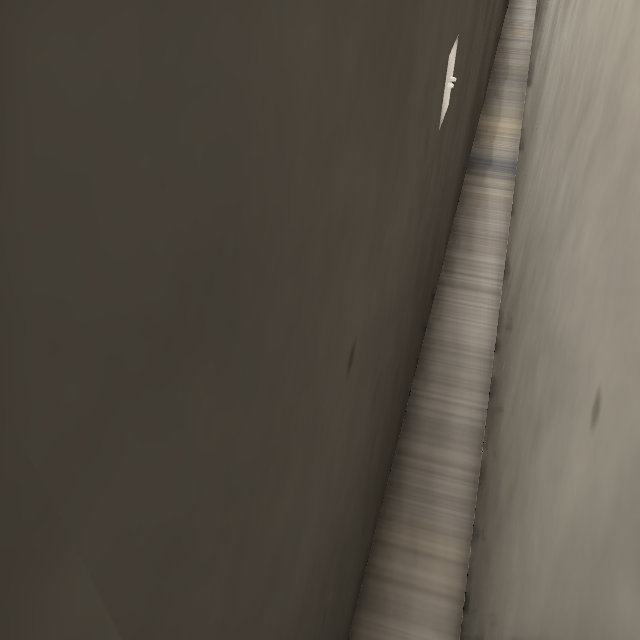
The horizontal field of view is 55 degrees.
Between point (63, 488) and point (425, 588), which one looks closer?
point (63, 488)

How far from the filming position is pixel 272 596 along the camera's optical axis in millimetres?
279

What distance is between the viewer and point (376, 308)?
0.44 metres

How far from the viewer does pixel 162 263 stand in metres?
0.12

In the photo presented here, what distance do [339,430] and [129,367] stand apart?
276 mm

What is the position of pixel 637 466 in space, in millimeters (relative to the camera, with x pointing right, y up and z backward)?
(132, -61, -254)

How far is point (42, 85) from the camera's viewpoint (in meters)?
0.08

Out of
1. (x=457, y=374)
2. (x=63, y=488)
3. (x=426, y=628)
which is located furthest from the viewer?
(x=457, y=374)

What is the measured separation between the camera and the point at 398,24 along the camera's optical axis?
30.8cm

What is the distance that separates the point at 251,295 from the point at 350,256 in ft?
0.45

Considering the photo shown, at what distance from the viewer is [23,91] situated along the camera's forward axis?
0.07m

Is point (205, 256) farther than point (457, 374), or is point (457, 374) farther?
point (457, 374)

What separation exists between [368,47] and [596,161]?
1.030ft

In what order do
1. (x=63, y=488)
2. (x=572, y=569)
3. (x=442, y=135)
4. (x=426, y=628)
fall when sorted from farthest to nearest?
(x=426, y=628)
(x=442, y=135)
(x=572, y=569)
(x=63, y=488)

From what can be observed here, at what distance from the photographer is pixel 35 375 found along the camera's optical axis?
0.09 meters

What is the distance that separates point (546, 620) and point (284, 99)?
1.093 feet

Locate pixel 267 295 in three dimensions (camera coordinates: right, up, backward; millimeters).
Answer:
(-16, 7, -186)

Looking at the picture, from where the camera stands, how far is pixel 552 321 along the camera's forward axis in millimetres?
554

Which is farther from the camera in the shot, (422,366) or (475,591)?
(422,366)

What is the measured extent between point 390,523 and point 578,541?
63.1 cm

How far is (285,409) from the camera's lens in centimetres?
23.5

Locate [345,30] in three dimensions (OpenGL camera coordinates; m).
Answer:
(0.009, 0.101, -0.213)

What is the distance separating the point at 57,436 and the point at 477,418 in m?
1.04
